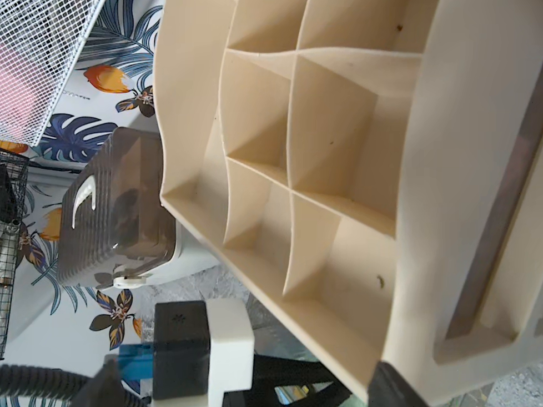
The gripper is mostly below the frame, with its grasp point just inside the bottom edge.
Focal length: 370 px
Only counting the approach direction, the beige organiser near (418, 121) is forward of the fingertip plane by 1.2 inches.
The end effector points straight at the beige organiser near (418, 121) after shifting 1.7 inches to the right and 2.2 inches up.
